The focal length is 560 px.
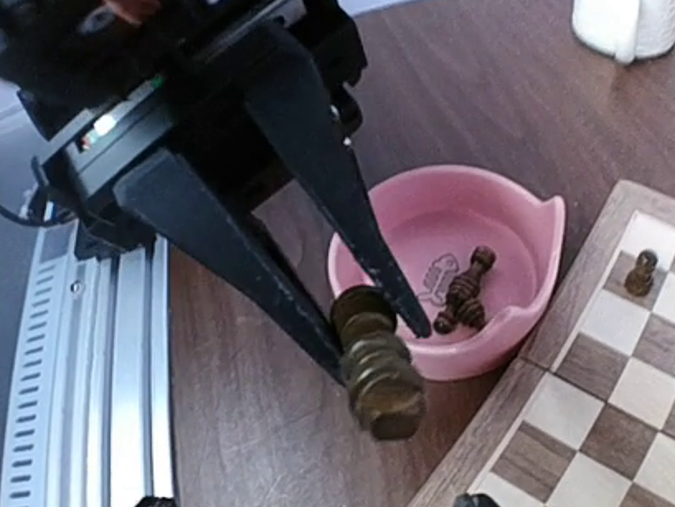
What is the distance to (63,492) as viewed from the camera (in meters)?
0.29

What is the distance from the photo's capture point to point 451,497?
234 millimetres

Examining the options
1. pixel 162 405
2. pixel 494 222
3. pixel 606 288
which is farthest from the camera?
pixel 494 222

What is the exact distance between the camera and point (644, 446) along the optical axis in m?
0.23

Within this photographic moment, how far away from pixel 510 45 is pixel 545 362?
1.066ft

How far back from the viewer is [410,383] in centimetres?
10.2

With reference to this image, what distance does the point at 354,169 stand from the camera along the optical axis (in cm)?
13.6

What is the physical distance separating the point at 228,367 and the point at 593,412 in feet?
0.68

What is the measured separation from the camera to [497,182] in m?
0.32

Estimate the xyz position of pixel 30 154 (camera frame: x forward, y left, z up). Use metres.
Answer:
(0.526, 0.325, 0.103)

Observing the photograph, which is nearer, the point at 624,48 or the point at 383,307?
the point at 383,307

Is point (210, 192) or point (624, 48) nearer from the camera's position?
point (210, 192)

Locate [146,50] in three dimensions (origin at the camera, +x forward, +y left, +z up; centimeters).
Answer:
(10.0, 3.7, 4.0)

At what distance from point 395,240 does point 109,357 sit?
0.664ft

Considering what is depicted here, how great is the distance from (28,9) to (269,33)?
0.08m

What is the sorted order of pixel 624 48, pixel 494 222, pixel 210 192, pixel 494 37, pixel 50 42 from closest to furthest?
pixel 50 42
pixel 210 192
pixel 494 222
pixel 624 48
pixel 494 37

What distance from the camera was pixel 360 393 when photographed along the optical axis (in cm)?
10.4

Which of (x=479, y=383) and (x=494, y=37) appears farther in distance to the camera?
(x=494, y=37)

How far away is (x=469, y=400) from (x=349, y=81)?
0.18m

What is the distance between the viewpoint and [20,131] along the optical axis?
56.6 centimetres

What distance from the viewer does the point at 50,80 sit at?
0.277 feet

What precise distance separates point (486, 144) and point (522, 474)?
0.25 m

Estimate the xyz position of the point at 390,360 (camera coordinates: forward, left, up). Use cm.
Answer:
(10.8, -1.0, -2.1)
